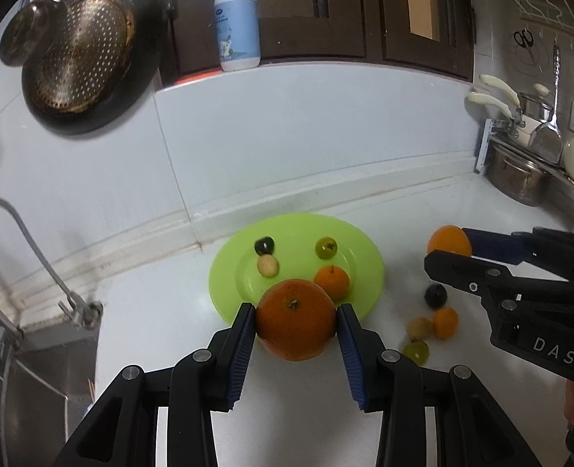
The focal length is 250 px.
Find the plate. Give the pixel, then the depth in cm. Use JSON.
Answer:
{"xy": [363, 296], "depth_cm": 25.7}

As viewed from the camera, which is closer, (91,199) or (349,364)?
(349,364)

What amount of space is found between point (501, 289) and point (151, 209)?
1.321 feet

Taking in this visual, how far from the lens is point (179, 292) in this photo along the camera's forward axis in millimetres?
307

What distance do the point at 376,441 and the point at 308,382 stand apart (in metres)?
0.09

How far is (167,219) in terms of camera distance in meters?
0.36

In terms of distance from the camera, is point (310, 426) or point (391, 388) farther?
point (310, 426)

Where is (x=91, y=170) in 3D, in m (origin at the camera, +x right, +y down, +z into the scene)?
(-0.280, -0.094, 0.264)

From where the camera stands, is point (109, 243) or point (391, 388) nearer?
point (391, 388)

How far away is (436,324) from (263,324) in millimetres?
204

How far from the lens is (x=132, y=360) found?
0.733 ft

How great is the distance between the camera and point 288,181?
1.294 ft

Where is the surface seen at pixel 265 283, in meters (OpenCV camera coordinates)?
(-0.027, 0.062, 0.300)

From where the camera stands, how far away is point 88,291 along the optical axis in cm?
32.1

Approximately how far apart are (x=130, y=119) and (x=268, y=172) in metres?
0.22

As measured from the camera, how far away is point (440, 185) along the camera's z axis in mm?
473

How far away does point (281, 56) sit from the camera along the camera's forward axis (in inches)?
13.00

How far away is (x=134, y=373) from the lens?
6.1 centimetres
